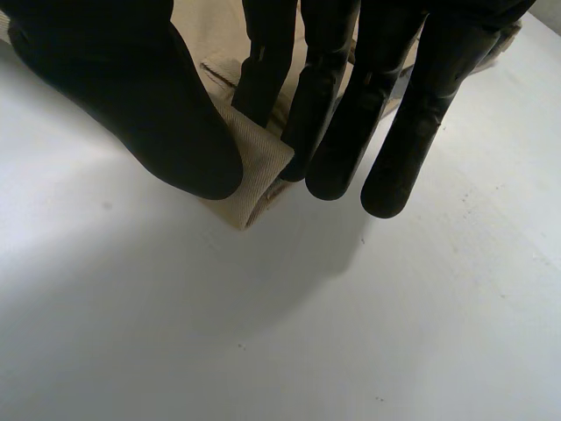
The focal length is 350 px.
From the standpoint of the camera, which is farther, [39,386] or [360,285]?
[360,285]

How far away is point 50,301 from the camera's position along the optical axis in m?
0.102

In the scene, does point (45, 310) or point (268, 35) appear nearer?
point (45, 310)

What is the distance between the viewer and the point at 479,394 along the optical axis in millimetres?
131

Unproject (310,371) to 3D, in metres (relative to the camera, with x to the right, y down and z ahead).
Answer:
(0.011, 0.055, 0.115)

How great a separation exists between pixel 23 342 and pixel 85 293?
0.063 ft

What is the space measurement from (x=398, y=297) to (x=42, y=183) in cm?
14.1

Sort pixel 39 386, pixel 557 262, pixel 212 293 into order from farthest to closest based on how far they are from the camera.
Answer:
pixel 557 262 > pixel 212 293 > pixel 39 386

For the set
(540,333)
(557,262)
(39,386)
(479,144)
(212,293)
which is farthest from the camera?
(479,144)

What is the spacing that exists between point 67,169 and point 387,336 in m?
0.134

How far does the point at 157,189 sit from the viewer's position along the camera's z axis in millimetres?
132

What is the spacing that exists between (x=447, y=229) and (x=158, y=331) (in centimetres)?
14.2

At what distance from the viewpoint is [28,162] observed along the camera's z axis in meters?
0.122

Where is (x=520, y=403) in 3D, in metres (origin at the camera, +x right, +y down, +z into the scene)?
(0.095, 0.077, 0.134)

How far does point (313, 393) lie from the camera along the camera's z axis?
111mm

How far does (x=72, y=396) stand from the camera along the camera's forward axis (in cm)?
9.2

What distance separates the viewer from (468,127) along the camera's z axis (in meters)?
0.237

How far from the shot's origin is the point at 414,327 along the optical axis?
0.137 m

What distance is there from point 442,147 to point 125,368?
202mm

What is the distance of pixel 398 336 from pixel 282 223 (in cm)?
6.3

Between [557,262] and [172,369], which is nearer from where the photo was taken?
[172,369]

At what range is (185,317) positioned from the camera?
11.1 cm

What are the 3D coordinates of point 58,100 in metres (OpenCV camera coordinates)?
(-0.089, -0.044, 0.139)
